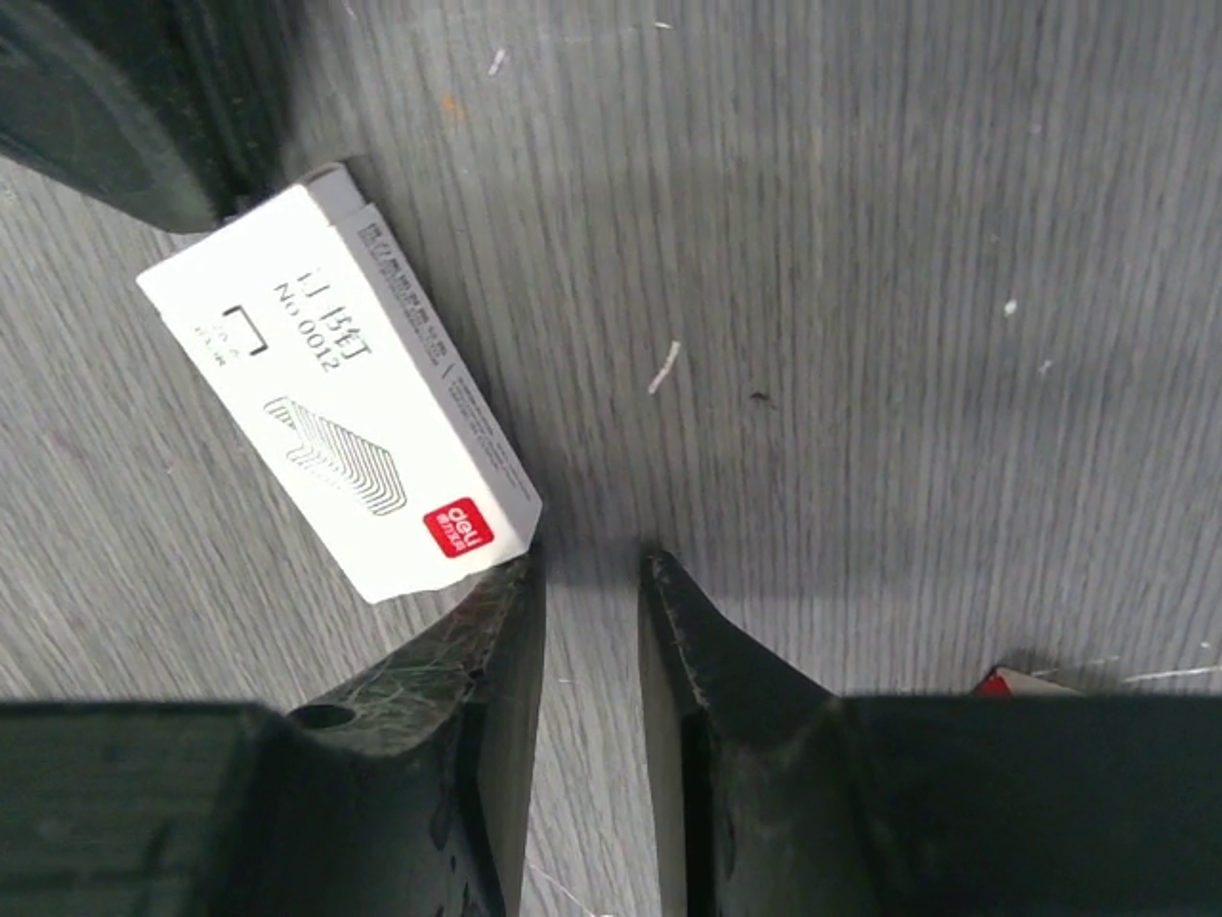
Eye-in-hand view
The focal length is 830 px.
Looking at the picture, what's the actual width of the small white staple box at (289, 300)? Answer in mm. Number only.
32
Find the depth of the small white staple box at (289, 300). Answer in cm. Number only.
11.0
